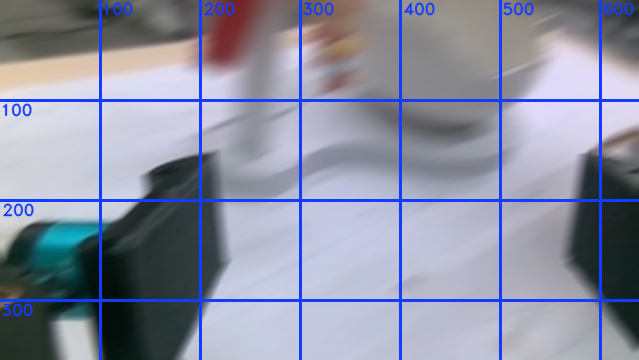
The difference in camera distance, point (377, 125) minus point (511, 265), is 2.5 inches.
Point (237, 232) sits 9.6 inches from the camera.
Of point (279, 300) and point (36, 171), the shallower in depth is point (279, 300).
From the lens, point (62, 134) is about 11.2 inches away.
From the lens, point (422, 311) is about 8.7 inches away.
